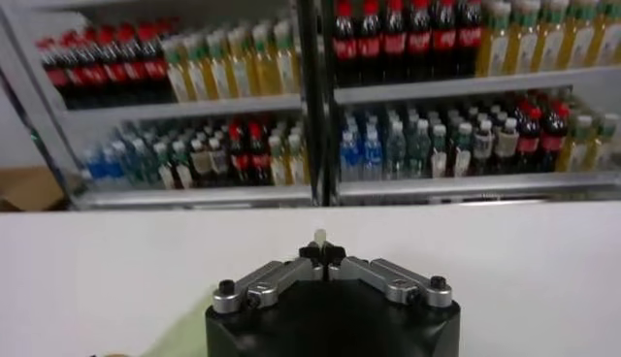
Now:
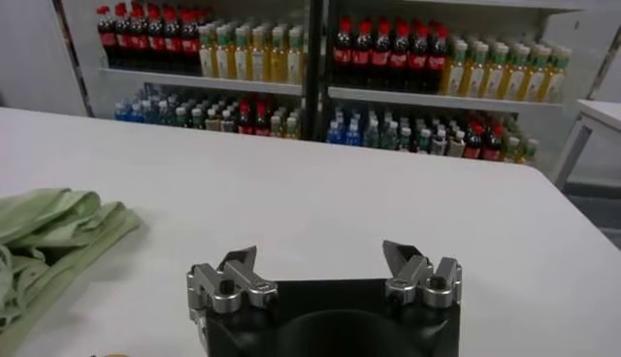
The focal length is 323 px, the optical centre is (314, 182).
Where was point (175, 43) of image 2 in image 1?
[136, 68]
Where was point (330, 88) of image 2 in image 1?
[336, 92]
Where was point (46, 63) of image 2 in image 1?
[15, 112]
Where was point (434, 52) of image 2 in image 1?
[465, 24]
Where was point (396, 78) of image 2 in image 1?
[419, 64]
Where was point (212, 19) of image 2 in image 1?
[178, 30]
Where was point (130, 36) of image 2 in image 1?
[82, 69]
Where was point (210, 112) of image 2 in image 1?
[194, 143]
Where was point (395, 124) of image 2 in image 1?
[424, 124]
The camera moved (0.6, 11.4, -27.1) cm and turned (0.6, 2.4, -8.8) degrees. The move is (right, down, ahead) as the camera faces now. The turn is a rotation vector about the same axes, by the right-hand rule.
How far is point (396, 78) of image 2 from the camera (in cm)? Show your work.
Match in image 1: (419, 64)
Lens distortion: small
With the camera's turn undone = (419, 64) rotated by (-0.6, -2.4, 8.8) degrees = (420, 85)
Shift in x = 420 - 396 = 24 px
Pixels from centre = 420 - 314 = 106 px
Depth = (focal length · move right - pixels from centre · move ahead) / shift = (323 · 0.6 - 106 · (-27.1)) / 24 = (193.8 - (-2872.6)) / 24 = 3066.4 / 24 = 127.8 cm
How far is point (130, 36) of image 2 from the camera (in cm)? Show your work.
Match in image 1: (82, 69)
Lens distortion: small
With the camera's turn undone = (82, 69) rotated by (-0.6, -2.4, 8.8) degrees = (83, 33)
Shift in x = 83 - 130 = -47 px
Pixels from centre = 83 - 314 = -231 px
Depth = (focal length · move right - pixels from centre · move ahead) / shift = (323 · 0.6 - (-231) · (-27.1)) / (-47) = (193.8 - 6260.1) / (-47) = -6066.3 / (-47) = 129.1 cm
